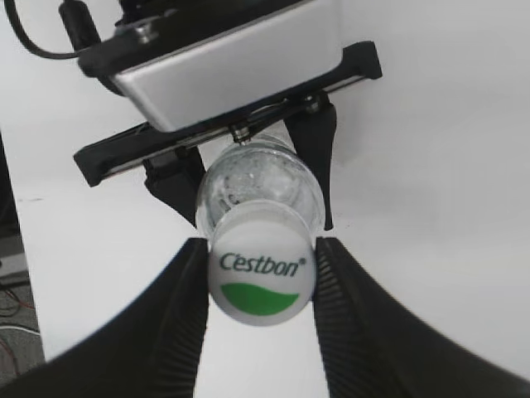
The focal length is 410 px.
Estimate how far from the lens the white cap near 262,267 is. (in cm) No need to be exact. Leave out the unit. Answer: 11
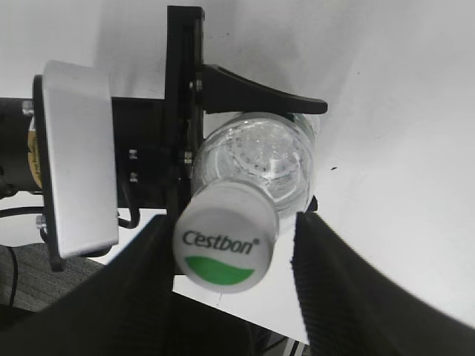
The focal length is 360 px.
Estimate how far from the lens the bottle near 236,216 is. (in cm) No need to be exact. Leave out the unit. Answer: 11
